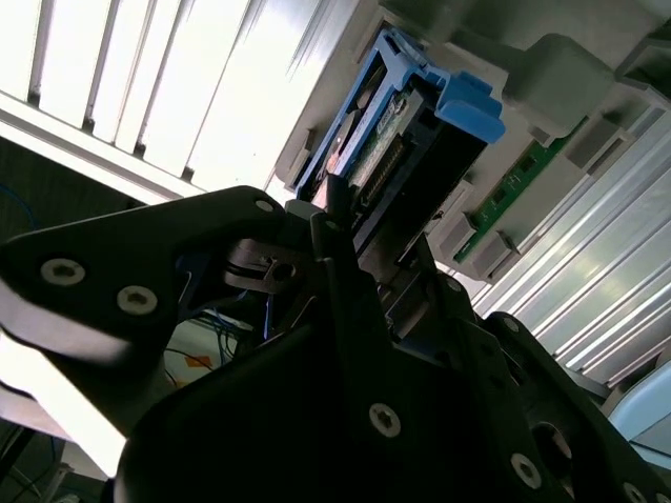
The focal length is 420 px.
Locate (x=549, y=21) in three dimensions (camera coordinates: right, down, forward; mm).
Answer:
(135, -145, 259)

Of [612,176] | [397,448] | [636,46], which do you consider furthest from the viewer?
[612,176]

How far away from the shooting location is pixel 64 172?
3.961ft

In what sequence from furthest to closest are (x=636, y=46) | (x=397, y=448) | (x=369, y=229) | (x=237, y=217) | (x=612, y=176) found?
(x=612, y=176) > (x=636, y=46) > (x=369, y=229) > (x=237, y=217) > (x=397, y=448)

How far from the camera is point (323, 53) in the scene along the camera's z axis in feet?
0.912

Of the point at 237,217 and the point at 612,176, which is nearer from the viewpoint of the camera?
the point at 237,217

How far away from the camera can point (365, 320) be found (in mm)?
88

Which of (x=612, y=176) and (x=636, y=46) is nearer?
(x=636, y=46)

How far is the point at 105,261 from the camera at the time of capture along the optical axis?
0.248 feet

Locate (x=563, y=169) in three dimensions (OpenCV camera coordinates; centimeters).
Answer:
(17.1, -6.1, 31.1)

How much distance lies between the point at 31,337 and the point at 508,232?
33.6cm

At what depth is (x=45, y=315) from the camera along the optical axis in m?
0.064

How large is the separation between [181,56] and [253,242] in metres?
0.235

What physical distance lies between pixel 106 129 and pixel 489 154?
288mm

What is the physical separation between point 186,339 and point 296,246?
139.4 centimetres

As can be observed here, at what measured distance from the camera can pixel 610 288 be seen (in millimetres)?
378

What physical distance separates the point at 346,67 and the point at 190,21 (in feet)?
0.349

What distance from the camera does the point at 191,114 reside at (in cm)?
30.4

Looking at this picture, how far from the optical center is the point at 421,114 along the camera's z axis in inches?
4.75

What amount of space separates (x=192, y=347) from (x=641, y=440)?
4.168 ft

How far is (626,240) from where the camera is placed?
0.350 metres

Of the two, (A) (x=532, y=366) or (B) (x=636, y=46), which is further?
(B) (x=636, y=46)

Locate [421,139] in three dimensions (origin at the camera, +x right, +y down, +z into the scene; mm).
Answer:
(25, -33, 123)
